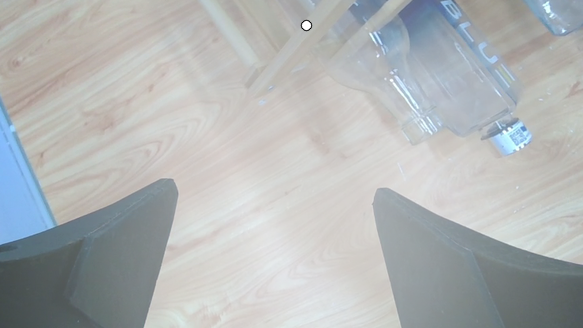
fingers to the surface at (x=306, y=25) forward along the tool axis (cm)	9.5
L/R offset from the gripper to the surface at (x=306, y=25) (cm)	right 1.7
